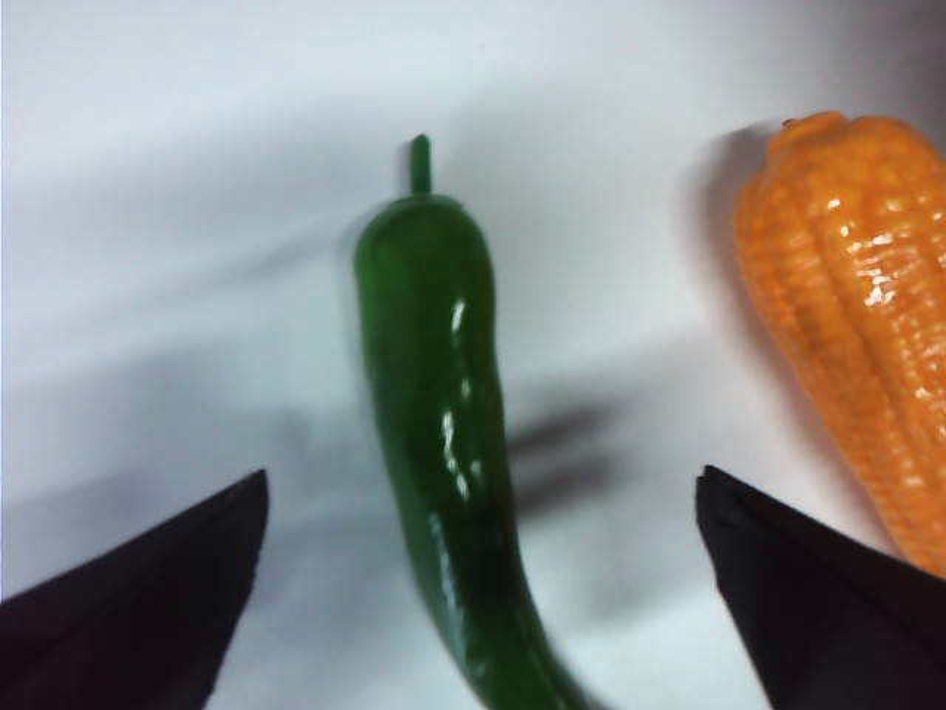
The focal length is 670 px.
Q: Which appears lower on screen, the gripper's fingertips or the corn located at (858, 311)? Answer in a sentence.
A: The gripper's fingertips are lower in the image.
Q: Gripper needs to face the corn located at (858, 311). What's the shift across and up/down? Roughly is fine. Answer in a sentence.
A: Slide 8 centimeters to the right and 3 centimeters up.
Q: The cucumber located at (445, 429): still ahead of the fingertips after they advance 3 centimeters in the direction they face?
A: no
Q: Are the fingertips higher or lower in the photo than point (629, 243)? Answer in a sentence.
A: In the photo, the fingertips appear lower than point (629, 243).
